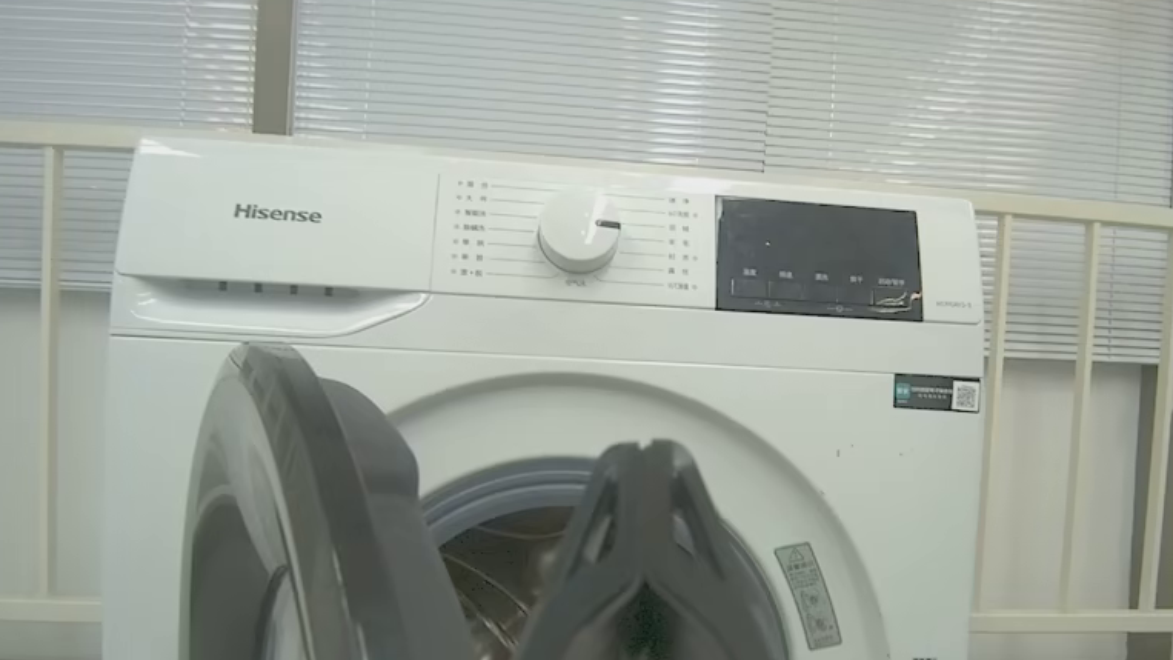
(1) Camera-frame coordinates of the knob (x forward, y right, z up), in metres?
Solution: 0.481, -0.045, 0.083
